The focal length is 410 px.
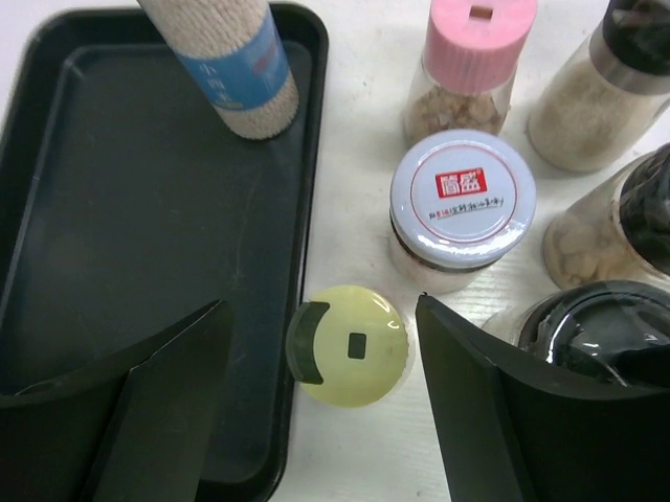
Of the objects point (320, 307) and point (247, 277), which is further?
point (247, 277)

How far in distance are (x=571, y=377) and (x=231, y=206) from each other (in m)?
0.251

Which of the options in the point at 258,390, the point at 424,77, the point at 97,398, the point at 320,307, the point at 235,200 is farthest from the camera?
the point at 235,200

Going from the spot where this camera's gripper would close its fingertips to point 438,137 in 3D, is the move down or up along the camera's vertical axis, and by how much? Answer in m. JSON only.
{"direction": "up", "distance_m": 0.071}

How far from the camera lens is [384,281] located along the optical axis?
265 mm

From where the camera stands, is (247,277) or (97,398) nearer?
(97,398)

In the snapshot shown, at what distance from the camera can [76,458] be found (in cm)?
6.2

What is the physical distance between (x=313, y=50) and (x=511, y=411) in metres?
0.299

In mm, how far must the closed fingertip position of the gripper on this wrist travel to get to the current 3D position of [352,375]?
28

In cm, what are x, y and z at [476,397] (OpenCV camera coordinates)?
(2.9, 3.0, 8.6)

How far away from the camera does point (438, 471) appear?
238 millimetres

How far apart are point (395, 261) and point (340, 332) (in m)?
0.109

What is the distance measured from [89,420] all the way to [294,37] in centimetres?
31.1

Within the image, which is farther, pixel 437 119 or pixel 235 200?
pixel 235 200

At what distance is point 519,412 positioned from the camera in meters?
0.065

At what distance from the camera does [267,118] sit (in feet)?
0.905

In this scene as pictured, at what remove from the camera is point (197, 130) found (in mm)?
308

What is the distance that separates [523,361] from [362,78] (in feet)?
0.867

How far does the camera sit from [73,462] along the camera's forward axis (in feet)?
0.203

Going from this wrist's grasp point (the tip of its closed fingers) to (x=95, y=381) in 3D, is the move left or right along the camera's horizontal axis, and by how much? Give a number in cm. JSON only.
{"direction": "left", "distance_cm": 4.1}

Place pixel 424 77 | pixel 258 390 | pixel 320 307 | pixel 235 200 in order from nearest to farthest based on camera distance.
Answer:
1. pixel 320 307
2. pixel 424 77
3. pixel 258 390
4. pixel 235 200

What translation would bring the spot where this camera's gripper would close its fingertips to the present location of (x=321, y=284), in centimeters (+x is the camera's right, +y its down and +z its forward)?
(-0.5, 0.1, 12.1)

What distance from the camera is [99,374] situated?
0.267 feet

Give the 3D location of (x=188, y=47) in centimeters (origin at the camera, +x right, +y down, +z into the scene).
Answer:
(-7.5, -10.5, 20.7)

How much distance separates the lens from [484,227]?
6.72 inches

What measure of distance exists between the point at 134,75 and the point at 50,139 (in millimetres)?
83

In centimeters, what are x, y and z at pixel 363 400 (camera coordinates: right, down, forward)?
(1.0, 5.3, 15.1)
